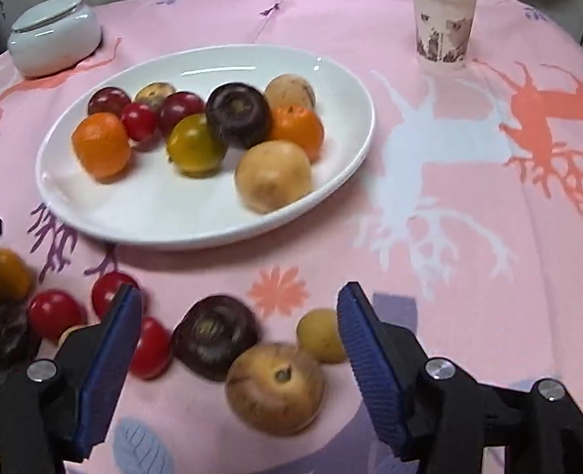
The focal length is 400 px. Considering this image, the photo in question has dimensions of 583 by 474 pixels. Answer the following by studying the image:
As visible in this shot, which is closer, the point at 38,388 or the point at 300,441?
the point at 38,388

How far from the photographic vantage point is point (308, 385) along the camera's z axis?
0.152m

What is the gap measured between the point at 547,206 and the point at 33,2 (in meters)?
1.539

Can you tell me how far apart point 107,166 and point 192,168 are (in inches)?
2.42

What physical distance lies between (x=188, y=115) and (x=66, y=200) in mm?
105

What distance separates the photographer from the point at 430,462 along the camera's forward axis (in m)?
0.059

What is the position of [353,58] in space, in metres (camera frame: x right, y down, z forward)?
(0.066, -0.177, 0.376)

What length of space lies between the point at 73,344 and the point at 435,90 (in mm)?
341

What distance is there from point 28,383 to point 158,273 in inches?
6.20

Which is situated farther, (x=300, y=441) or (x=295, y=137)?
(x=295, y=137)

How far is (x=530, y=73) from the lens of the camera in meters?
0.341

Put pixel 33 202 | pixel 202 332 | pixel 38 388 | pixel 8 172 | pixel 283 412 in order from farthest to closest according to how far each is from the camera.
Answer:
pixel 8 172 → pixel 33 202 → pixel 202 332 → pixel 283 412 → pixel 38 388

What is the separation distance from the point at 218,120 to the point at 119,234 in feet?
0.300

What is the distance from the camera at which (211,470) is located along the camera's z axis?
15.1 centimetres

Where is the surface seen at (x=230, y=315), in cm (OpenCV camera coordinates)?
(-2.7, 3.6, 18.2)

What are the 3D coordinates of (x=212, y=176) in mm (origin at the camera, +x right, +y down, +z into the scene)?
(-53, -41, 267)

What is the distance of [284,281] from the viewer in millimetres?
216

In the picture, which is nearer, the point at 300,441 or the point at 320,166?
the point at 300,441

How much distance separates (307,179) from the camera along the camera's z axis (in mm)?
225

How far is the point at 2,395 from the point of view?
0.061m

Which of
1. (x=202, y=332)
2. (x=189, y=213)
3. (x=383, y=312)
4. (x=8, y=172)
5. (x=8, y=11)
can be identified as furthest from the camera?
(x=8, y=11)

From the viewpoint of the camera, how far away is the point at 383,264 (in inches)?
8.58

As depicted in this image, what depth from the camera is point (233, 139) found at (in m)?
0.235
